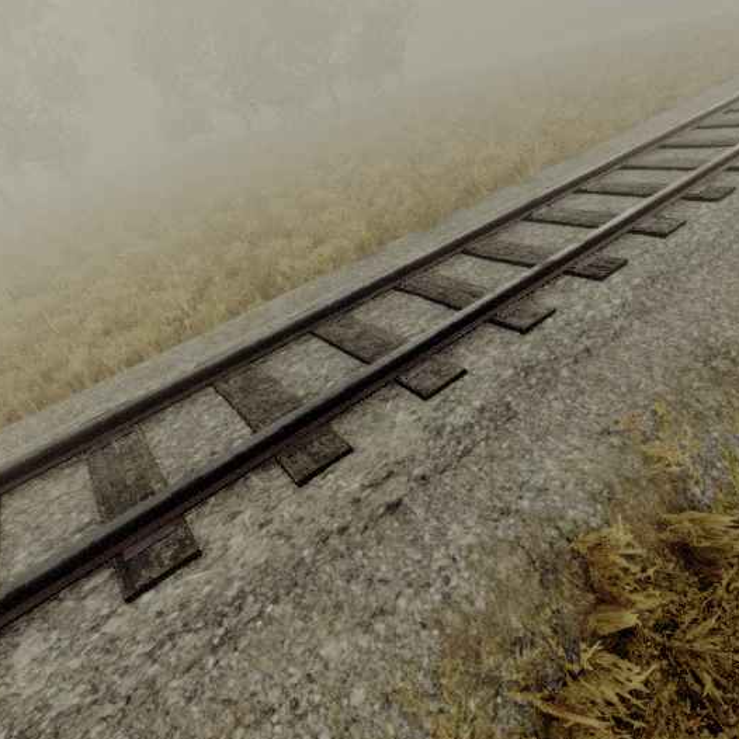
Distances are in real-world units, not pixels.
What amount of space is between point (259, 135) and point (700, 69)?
86.3 ft

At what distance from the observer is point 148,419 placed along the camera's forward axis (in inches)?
176

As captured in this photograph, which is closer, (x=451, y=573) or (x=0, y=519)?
(x=451, y=573)

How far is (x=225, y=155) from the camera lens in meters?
26.3

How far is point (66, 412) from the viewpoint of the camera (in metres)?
5.31

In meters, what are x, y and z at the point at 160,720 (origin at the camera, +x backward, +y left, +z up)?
(-2.29, 1.08, -1.82)

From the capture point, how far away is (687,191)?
586 cm

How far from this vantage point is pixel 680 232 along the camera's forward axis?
511 centimetres

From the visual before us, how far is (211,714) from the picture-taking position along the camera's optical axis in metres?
2.24

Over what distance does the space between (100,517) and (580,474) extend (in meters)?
3.46

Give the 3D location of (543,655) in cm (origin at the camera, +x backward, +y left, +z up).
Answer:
(-226, -91, -150)

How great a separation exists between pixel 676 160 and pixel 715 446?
603 centimetres

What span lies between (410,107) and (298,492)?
26.0 meters

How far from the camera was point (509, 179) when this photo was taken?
943 cm

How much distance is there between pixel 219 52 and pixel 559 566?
108 ft

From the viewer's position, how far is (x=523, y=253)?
5.50 meters

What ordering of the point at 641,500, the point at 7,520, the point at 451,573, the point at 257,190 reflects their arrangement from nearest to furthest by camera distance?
the point at 451,573 → the point at 641,500 → the point at 7,520 → the point at 257,190

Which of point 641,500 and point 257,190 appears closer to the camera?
point 641,500

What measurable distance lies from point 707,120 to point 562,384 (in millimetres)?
8342

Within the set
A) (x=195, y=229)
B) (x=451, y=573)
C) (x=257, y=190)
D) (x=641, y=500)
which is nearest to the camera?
(x=451, y=573)

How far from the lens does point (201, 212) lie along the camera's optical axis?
13.8 meters

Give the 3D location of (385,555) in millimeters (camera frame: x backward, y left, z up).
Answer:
(-2760, -105, -1168)

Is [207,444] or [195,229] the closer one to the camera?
[207,444]
